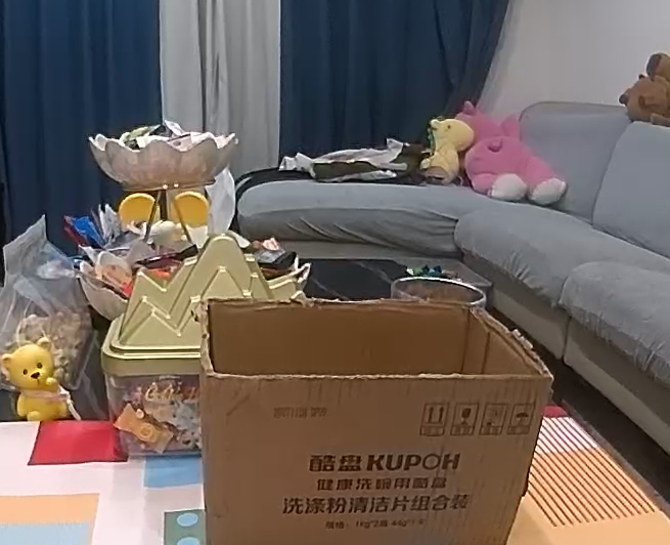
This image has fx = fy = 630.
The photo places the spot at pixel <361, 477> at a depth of 0.41 m.
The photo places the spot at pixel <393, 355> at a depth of 0.54 m.
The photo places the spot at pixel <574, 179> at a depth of 2.50 m.
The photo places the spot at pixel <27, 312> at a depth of 0.65 m.
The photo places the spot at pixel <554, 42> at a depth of 3.00 m.
